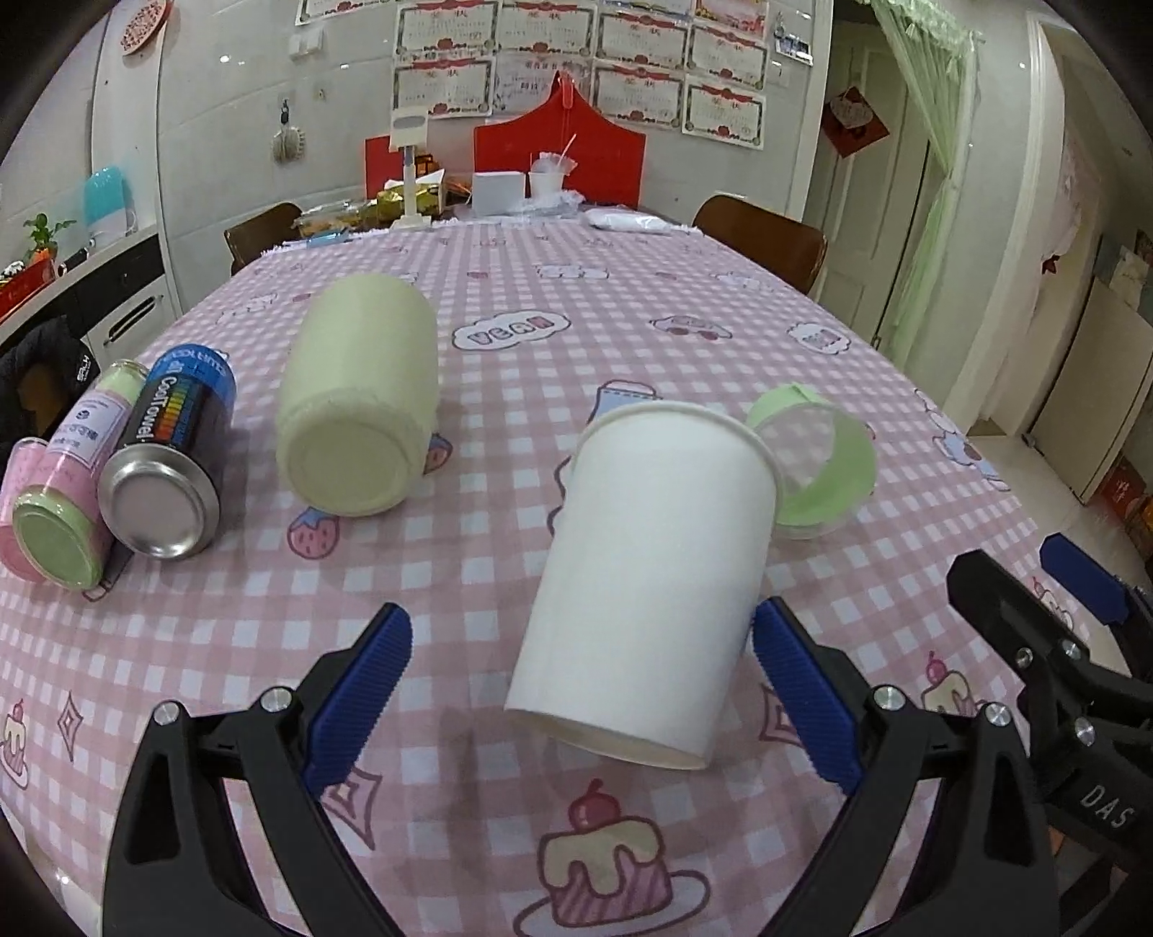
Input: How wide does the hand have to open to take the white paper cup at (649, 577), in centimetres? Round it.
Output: 6
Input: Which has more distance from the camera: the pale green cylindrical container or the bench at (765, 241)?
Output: bench
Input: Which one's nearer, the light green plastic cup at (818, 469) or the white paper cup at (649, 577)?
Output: white paper cup
